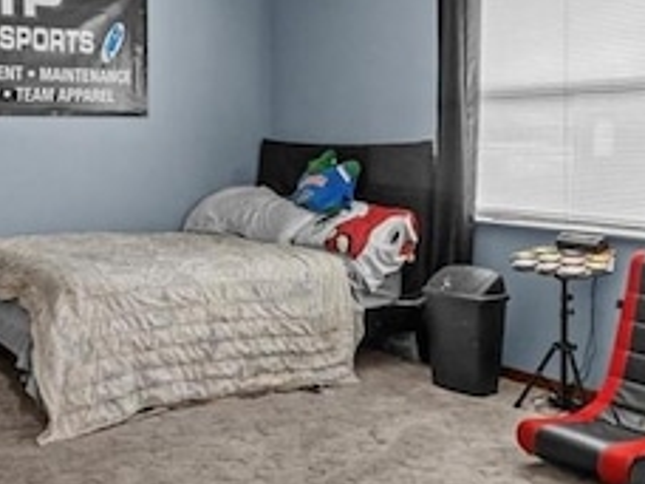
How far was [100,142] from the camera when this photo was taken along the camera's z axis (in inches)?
222

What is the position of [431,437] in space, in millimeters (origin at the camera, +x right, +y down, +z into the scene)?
(426, 802, 3977)

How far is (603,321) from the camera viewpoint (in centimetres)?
457

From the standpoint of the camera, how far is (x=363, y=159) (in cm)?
559

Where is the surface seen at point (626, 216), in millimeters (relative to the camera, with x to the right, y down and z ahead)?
(1379, -138, 4493)

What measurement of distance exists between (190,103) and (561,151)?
2.52m

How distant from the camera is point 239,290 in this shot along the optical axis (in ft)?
14.2

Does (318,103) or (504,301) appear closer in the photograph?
(504,301)

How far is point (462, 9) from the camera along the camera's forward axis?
4974 millimetres

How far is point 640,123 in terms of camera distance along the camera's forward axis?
4387 millimetres

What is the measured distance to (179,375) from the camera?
4120 mm

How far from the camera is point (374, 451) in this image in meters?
3.76

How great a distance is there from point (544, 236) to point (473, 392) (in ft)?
2.86

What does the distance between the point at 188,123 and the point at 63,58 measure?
1.03 metres

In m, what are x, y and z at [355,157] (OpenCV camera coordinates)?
(0.18, -0.54, 5.64)

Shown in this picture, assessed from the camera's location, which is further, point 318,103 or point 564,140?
point 318,103

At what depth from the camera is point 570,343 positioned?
4668 mm

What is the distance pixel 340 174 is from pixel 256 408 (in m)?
1.70

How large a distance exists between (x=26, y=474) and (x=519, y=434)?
73.9 inches

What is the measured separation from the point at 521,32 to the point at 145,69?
2.39 meters

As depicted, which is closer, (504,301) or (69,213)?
(504,301)
